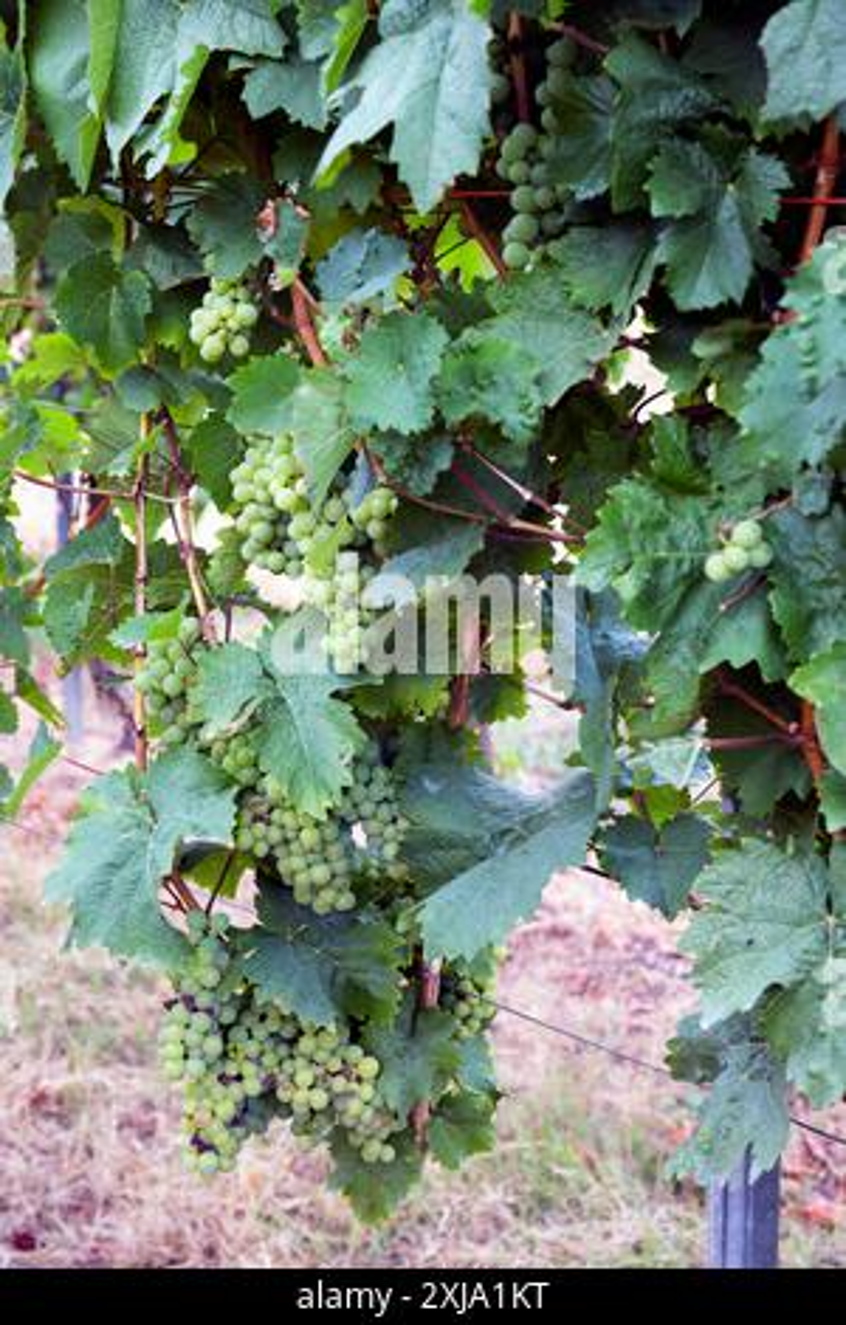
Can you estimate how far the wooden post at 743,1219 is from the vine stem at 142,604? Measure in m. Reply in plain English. Straight line: 0.64m.
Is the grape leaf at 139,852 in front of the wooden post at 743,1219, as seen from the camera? Yes
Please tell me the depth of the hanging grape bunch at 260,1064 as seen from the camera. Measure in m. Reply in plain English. Around 1.43m.
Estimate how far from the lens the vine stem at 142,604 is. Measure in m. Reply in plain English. About 1.50m.
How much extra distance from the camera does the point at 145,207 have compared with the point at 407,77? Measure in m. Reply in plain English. Close to 0.29m.
